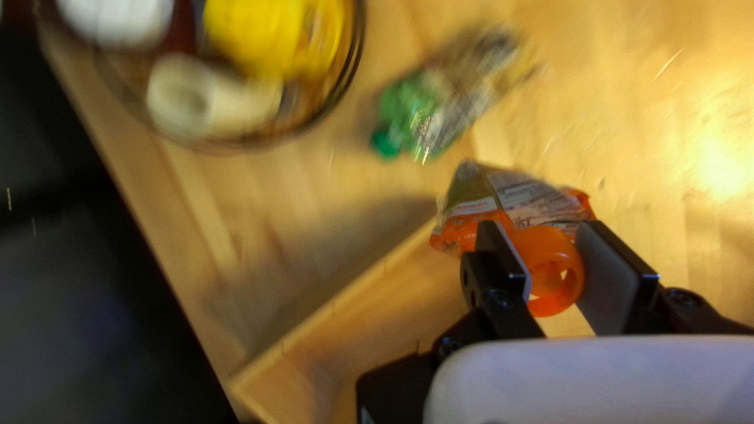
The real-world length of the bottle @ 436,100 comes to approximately 0.145 m.
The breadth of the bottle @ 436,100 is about 0.065 m.
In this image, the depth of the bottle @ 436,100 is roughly 0.359 m.
